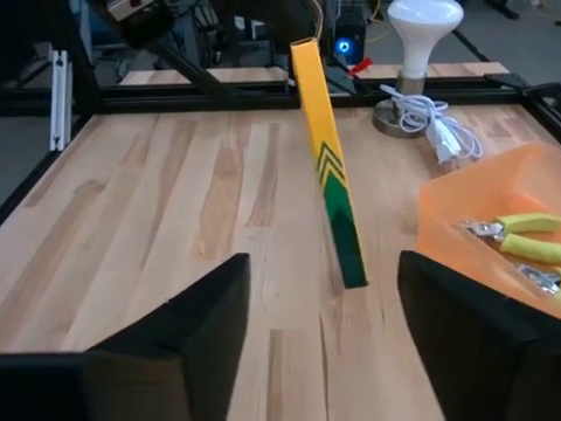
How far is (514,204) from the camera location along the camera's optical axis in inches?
16.89

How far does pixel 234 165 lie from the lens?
520mm

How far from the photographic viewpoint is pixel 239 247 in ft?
1.332

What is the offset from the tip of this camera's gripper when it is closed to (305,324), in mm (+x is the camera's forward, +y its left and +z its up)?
(224, -7, -82)

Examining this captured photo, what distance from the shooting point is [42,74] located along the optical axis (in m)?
2.958

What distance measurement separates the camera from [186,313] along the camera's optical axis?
7.1 cm

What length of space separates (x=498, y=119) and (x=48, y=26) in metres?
0.688

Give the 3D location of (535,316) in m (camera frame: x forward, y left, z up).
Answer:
(0.068, -0.047, -0.020)

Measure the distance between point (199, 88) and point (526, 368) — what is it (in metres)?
0.662

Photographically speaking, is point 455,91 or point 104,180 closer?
point 104,180

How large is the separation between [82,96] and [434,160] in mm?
553

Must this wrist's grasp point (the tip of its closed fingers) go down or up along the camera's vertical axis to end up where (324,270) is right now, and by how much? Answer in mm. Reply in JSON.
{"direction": "down", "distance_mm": 42}

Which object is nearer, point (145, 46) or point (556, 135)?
point (145, 46)

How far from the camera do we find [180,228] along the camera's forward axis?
0.432 m

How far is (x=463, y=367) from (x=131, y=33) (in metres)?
0.234

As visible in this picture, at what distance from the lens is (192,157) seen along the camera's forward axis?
0.539 meters

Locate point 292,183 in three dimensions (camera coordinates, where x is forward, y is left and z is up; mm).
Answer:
(484, -16, 35)

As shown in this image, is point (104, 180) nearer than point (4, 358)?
No

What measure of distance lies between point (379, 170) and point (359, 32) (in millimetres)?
1836

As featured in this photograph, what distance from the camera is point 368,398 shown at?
0.927 feet

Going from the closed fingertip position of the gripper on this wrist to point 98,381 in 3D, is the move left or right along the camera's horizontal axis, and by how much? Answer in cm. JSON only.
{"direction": "left", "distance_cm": 3.3}

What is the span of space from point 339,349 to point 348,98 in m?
0.432

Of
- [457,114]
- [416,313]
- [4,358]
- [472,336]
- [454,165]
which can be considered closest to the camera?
[4,358]

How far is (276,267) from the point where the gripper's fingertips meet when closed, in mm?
278

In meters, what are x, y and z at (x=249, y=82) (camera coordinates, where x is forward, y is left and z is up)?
(0.676, 0.054, 0.227)

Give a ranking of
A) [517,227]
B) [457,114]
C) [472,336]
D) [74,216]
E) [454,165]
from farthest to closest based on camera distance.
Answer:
[457,114]
[454,165]
[74,216]
[517,227]
[472,336]

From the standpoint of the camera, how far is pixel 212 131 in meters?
0.590
